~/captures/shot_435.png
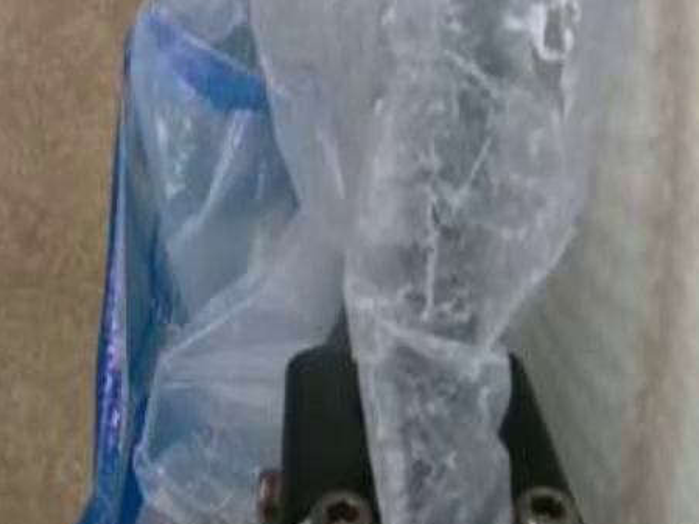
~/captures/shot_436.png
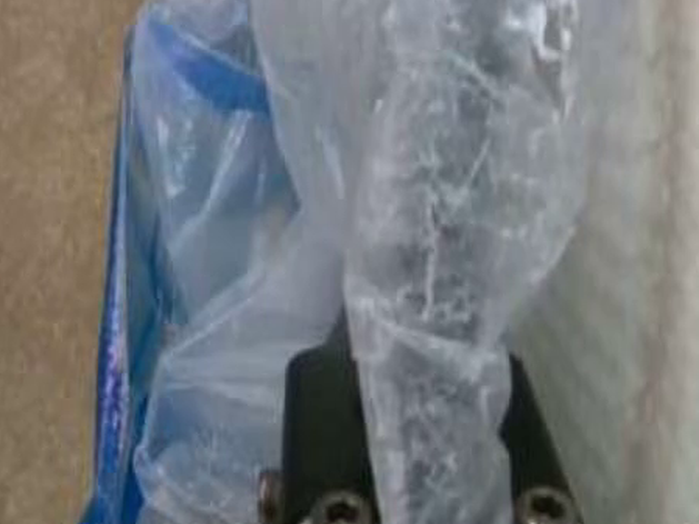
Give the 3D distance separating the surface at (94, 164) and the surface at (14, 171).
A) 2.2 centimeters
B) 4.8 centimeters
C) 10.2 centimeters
B
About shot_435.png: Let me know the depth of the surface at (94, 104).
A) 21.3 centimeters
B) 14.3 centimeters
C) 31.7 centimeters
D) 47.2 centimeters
D
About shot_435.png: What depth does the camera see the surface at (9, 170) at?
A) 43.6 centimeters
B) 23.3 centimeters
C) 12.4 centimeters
A
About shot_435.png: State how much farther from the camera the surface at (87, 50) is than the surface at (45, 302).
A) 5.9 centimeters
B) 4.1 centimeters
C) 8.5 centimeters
C
